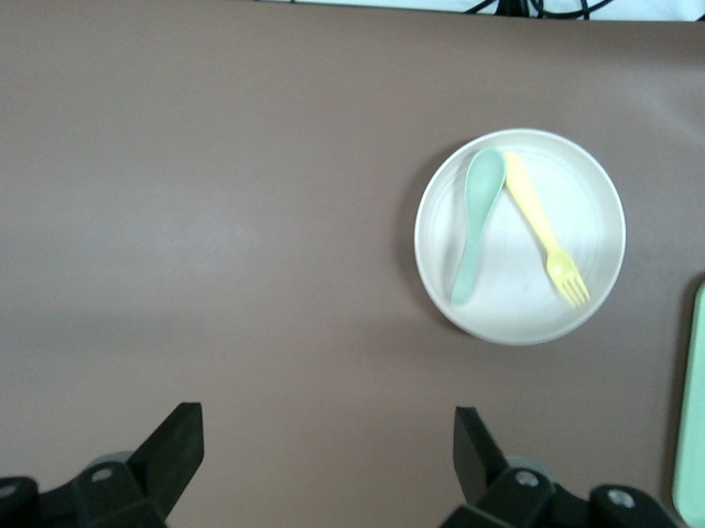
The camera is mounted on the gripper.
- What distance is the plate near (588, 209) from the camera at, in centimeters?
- The distance from the camera to the plate near (588, 209) is 41.7 cm.
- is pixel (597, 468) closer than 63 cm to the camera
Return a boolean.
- true
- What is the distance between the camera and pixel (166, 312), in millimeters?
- Pixel (166, 312) appears at a camera distance of 417 mm.
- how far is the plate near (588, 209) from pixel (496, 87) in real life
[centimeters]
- The plate near (588, 209) lies at a distance from pixel (496, 87) of about 15.0 cm.
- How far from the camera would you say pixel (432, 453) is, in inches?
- Pixel (432, 453) is at a depth of 16.9 in.
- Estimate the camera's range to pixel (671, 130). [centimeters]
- Pixel (671, 130) is at a depth of 42.1 cm.
